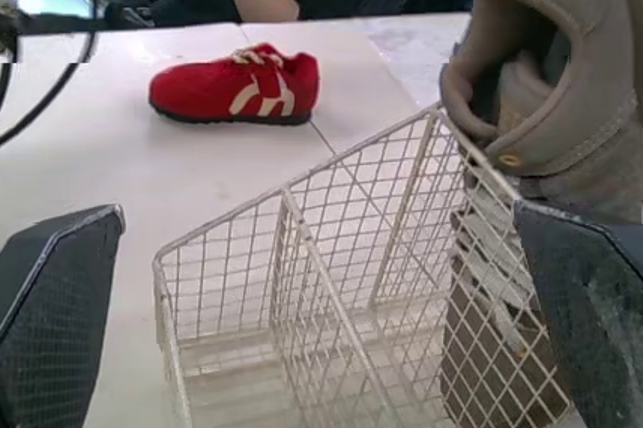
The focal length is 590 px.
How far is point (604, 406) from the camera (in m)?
0.074
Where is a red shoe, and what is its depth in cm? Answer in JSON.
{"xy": [259, 86], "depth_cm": 55.1}
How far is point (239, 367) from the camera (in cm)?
37.4
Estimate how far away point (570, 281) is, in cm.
8.3
